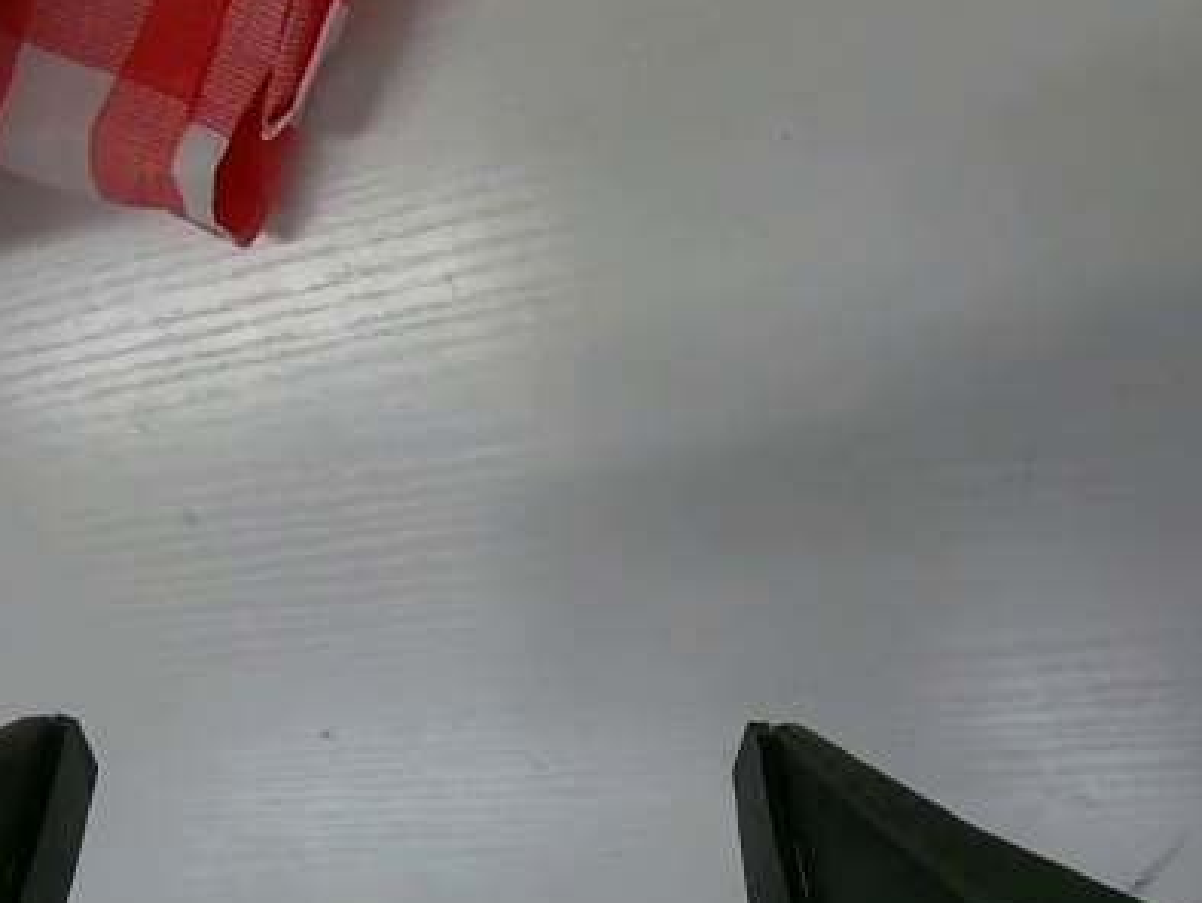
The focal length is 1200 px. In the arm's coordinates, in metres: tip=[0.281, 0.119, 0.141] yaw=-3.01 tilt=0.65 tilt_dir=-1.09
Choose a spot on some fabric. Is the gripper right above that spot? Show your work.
Fabric: pixel (111, 38)
Spot straight below the gripper: (574, 534)
Offset right in the picture ~ -0.094 m
Offset up in the picture ~ 0.103 m
Picture right, in the arm's axes = (cos(yaw), sin(yaw)) = (cos(-3.01), sin(-3.01)) = (-0.991, -0.131)
Picture up, in the arm's axes = (-sin(yaw), cos(yaw)) = (0.131, -0.991)
Move = offset right * picture right + offset up * picture up = -0.094 * (-0.991, -0.131) + 0.103 * (0.131, -0.991) = (0.107, -0.090) m
New position = tip + move = (0.281, 0.119) + (0.107, -0.090) = (0.388, 0.029) m
Distance to move = sqrt(0.107**2 + (-0.090)**2) = 0.140 m
Lined up (within 0.02 m)? 0.140 >= 0.02, so no
